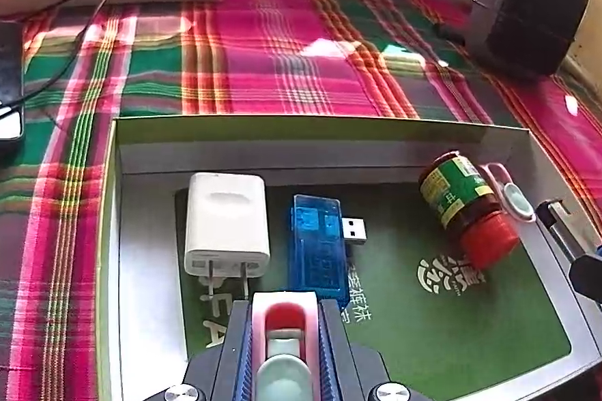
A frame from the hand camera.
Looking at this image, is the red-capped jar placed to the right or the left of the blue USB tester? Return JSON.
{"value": "right"}

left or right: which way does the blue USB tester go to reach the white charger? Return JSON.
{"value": "left"}

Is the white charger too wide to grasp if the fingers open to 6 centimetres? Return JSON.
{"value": false}

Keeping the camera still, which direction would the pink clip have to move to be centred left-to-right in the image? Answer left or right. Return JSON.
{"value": "left"}

